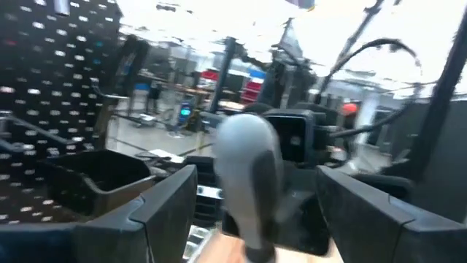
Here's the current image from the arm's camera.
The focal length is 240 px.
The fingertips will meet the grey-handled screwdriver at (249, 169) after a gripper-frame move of 0.4 centimeters to the left, 0.7 centimeters up and 0.6 centimeters back.
